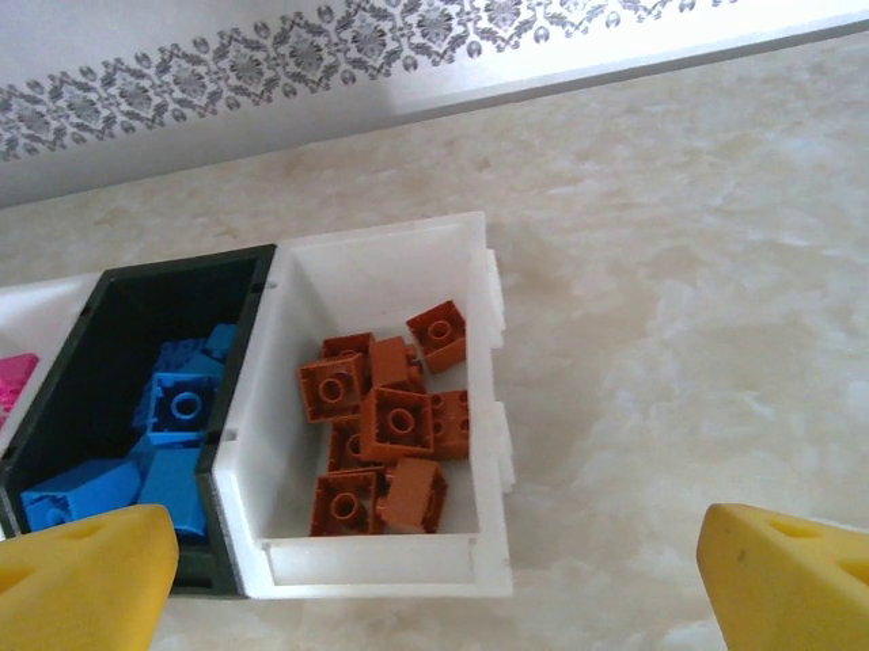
The legos at (397, 422) lies roughly 0.182 m from the fingertips.
The orange-brown bricks at (437, 332) lies roughly 0.227 m from the fingertips.
The black tray at (137, 290) lies roughly 0.308 m from the fingertips.
The end white tray at (368, 290) lies roughly 0.243 m from the fingertips.
The blue bricks at (178, 399) lies roughly 0.215 m from the fingertips.
